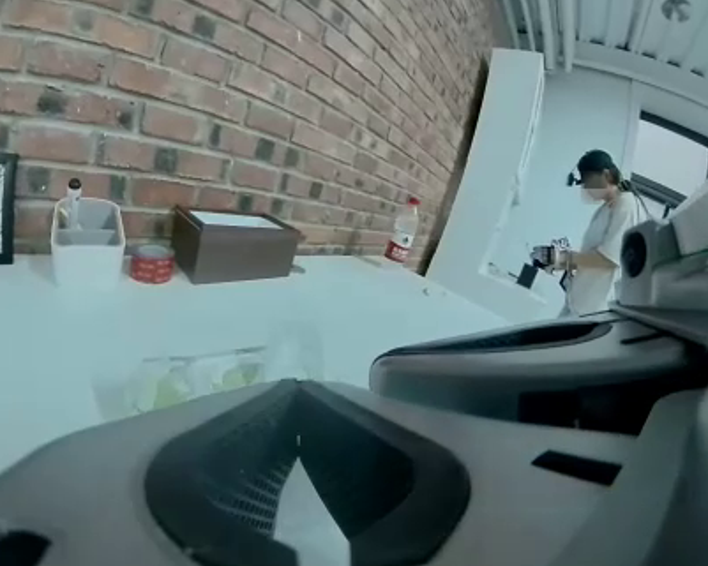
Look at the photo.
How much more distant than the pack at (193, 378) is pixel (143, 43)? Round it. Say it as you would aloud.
seven centimetres
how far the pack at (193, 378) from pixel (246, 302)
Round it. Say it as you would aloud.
twenty-four centimetres
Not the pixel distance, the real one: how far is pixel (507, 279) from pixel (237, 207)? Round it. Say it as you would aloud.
one hundred thirty-nine centimetres
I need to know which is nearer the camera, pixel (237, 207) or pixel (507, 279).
pixel (237, 207)
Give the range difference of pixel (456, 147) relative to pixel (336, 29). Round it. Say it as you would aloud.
seventy-seven centimetres
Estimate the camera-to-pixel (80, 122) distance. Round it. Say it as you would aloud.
twenty centimetres
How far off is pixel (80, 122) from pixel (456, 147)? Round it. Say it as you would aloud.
one hundred forty-two centimetres
